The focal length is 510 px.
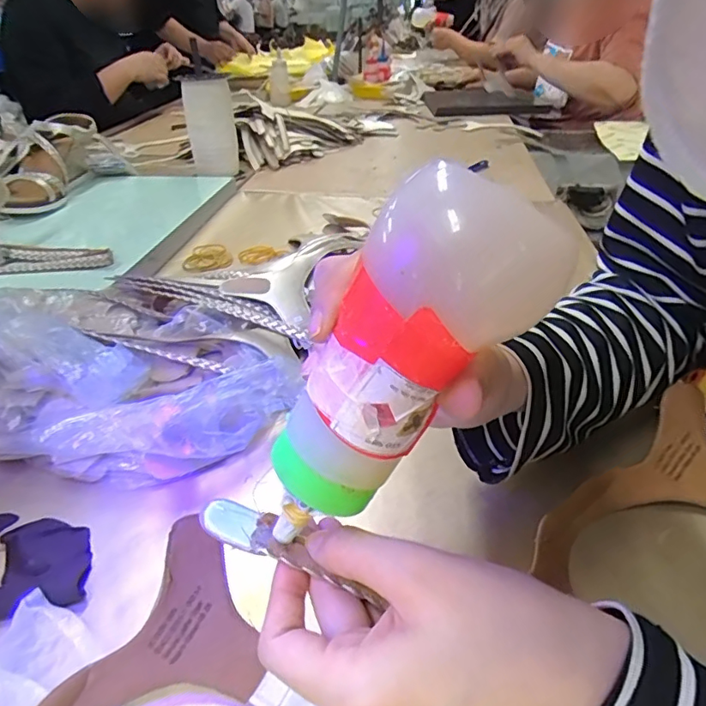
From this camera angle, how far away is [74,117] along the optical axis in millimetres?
752

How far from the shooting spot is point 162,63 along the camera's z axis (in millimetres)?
1319

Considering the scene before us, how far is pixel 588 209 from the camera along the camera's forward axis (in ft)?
3.571

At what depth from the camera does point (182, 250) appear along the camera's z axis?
24.76 inches

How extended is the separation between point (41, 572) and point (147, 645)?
0.298 ft

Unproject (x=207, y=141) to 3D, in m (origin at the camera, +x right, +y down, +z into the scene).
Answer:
(-0.241, -0.348, 0.825)

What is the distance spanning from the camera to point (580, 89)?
124.3 cm

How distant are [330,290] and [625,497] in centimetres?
25.7

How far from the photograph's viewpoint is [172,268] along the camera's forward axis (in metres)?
0.595

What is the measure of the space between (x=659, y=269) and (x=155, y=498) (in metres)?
0.362

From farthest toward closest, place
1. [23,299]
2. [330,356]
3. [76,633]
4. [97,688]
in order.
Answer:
1. [23,299]
2. [76,633]
3. [97,688]
4. [330,356]

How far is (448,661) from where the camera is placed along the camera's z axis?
16.5cm

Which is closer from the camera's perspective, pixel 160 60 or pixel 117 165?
pixel 117 165

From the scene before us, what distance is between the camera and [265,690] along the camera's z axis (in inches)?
9.42

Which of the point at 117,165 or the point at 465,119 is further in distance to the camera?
the point at 465,119

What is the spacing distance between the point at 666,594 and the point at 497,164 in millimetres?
807

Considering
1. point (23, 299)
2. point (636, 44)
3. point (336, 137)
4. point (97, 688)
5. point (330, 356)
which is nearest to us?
point (330, 356)

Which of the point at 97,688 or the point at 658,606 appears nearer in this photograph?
the point at 97,688

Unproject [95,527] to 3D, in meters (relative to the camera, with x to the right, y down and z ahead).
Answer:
(-0.160, 0.108, 0.314)

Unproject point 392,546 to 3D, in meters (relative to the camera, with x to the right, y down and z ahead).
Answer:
(0.014, 0.070, 0.189)

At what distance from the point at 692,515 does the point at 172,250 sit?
1.912 feet

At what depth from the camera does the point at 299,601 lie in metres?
0.204

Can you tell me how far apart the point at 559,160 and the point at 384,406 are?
3.498 ft
